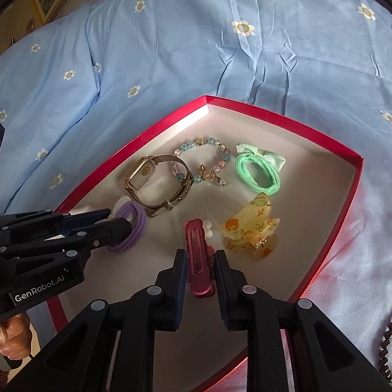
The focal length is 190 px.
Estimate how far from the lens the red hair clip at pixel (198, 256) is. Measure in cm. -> around 11.9 centimeters
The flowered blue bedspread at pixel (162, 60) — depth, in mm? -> around 377 millimeters
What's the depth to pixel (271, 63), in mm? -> around 274 millimeters
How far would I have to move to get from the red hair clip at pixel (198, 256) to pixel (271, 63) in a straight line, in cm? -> around 36.9 centimeters
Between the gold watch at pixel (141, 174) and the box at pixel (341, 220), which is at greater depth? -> the gold watch
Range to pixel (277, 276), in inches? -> around 4.2 inches
